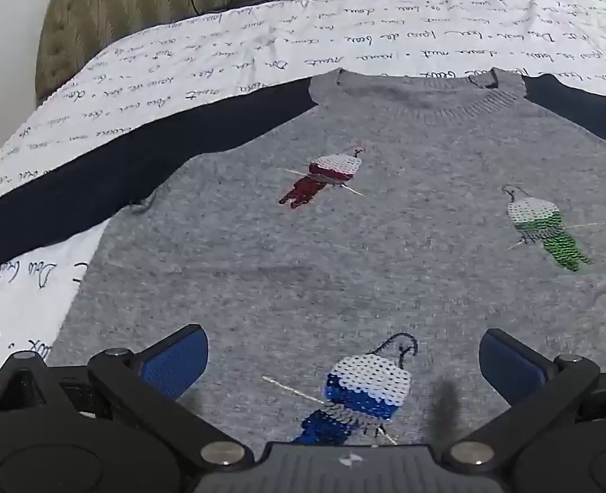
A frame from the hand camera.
camera to the point at (338, 56) distance pls
No need to be exact. Spell it out.
=> Nineteen inches
Which of these is closer to the viewer: the point at (536, 104) or the point at (358, 200)?
=> The point at (358, 200)
Based on this photo, what's the distance between the point at (338, 56) and the point at (105, 394)? No need to be exact. Spell it out.
=> Nineteen inches
Now find how far the point at (214, 364) is from the point at (536, 104). No need to be exact. Spell it out.
=> Thirteen inches
